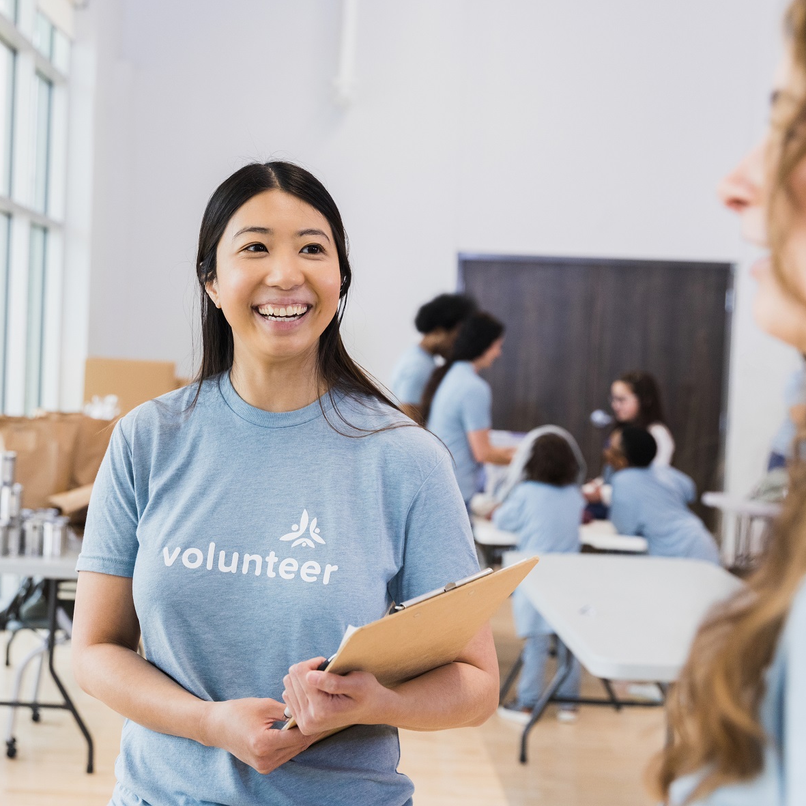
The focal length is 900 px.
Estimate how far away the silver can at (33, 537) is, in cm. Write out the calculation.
Edges: (33, 513), (31, 556)
Real span: about 15.1 cm
Apparent span = sqrt((33 - 31)^2 + (556 - 513)^2) = 43 px
Distance from the camera = focal length * real span / apparent span = 900 * 15.1 / 43 = 316.0 cm
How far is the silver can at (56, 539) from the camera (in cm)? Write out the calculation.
Edges: (56, 516), (54, 557)
Real span: about 14.3 cm
Apparent span = sqrt((56 - 54)^2 + (557 - 516)^2) = 41 px
Distance from the camera = focal length * real span / apparent span = 900 * 14.3 / 41 = 313.9 cm
